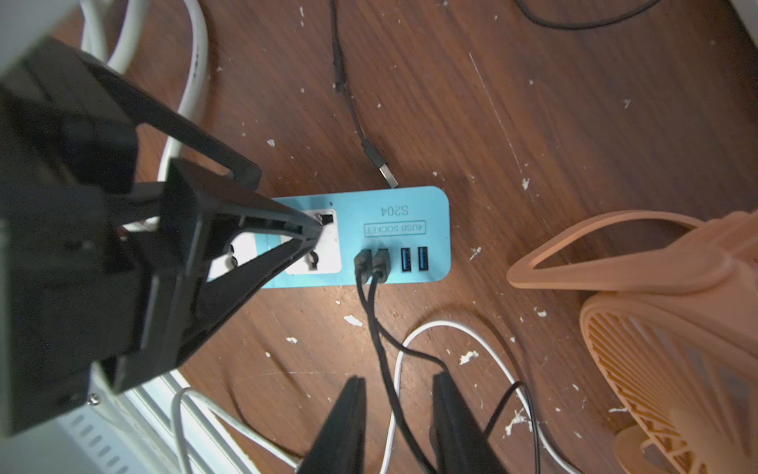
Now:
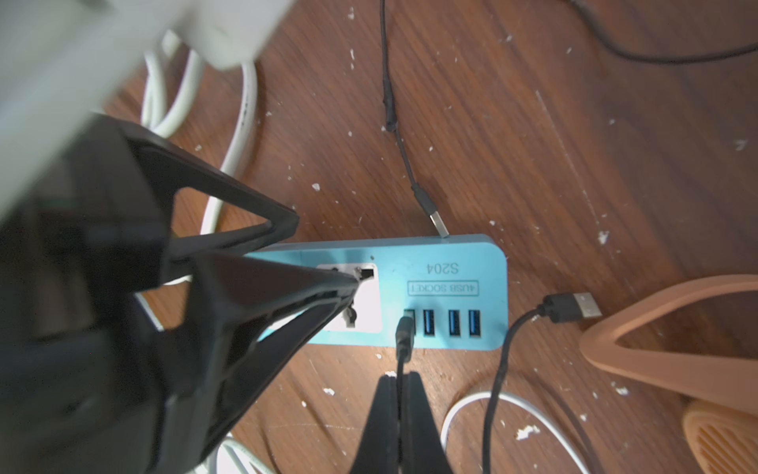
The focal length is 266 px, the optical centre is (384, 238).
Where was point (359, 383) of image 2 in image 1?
[320, 329]
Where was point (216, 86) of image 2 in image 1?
[160, 39]
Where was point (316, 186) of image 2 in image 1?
[271, 142]
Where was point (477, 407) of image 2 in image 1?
[426, 340]
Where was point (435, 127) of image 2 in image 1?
[382, 85]
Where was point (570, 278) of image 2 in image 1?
[500, 220]
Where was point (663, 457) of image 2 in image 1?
[573, 365]
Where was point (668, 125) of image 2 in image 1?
[574, 85]
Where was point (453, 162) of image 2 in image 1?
[399, 118]
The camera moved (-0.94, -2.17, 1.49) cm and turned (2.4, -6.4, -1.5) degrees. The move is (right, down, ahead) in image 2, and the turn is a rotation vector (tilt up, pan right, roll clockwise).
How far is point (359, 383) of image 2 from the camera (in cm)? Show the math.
Match in image 1: (320, 329)
Lens distortion: small, but non-square pixels can throw off triangulation
Depth by eye ≈ 17.7 cm
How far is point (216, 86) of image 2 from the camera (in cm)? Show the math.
Match in image 1: (160, 39)
Lens distortion: small, but non-square pixels can throw off triangulation
Depth by eye ≈ 17.5 cm
